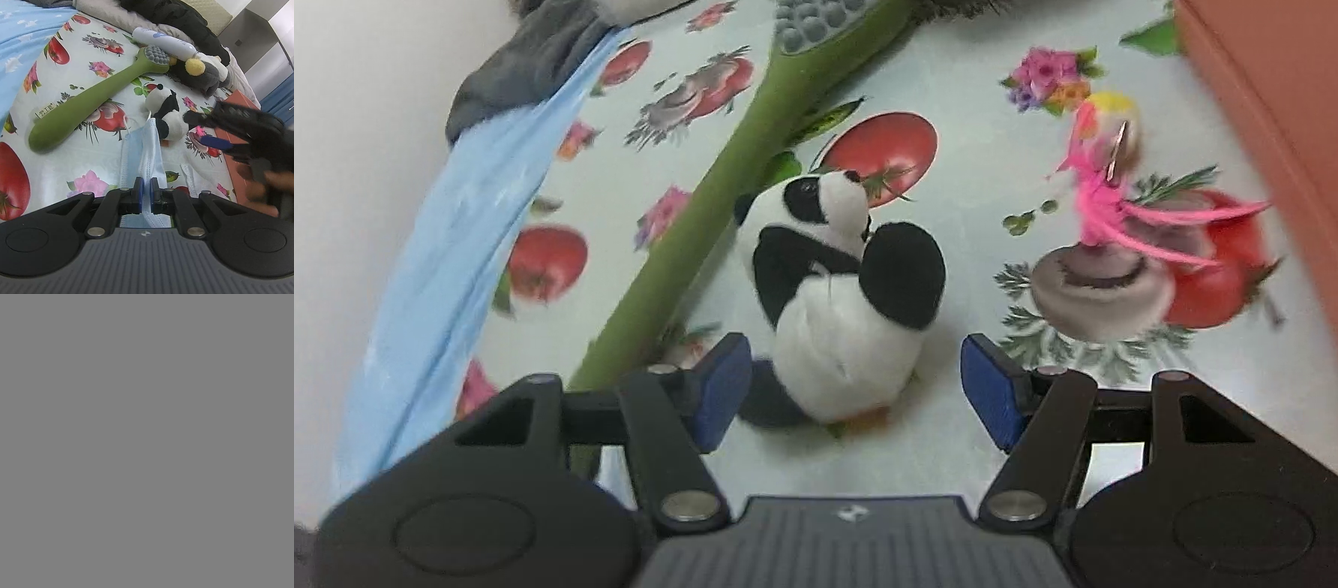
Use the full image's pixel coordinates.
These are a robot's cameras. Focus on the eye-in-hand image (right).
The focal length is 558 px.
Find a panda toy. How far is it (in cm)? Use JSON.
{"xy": [847, 303], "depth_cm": 18.9}
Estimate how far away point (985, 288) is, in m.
0.232
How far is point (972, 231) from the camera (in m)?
0.251
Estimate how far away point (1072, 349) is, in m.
0.198
